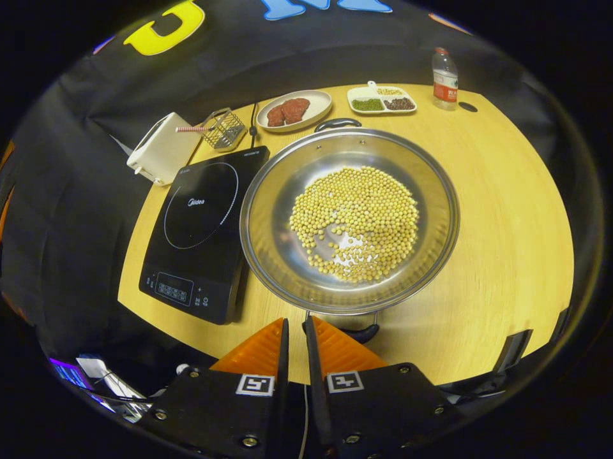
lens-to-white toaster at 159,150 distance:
402 millimeters
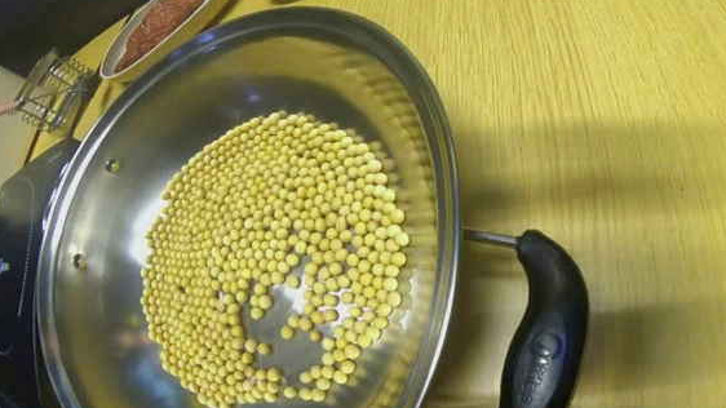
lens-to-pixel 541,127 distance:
194 millimeters
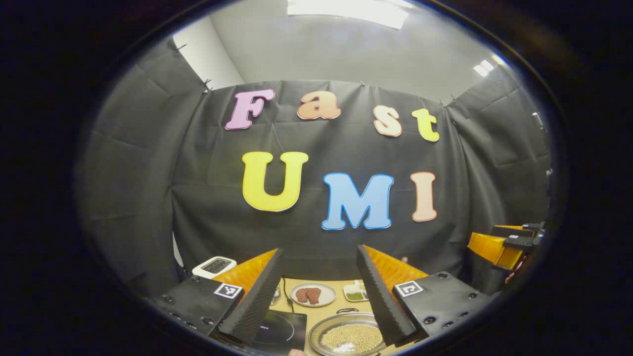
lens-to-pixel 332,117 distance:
867 millimeters
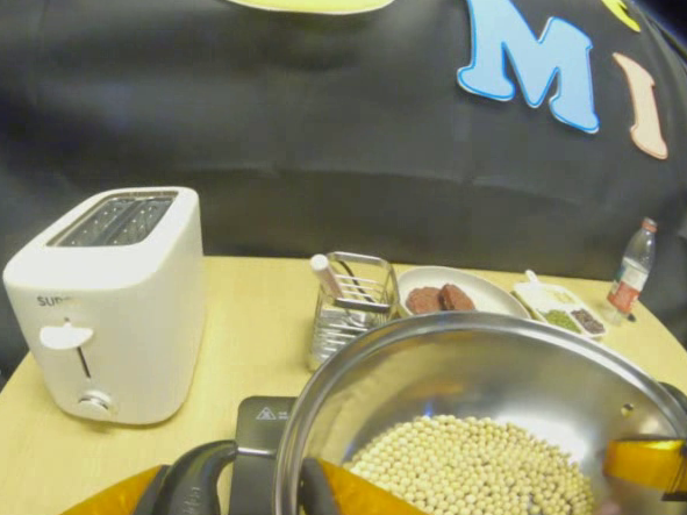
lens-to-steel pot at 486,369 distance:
243 millimeters
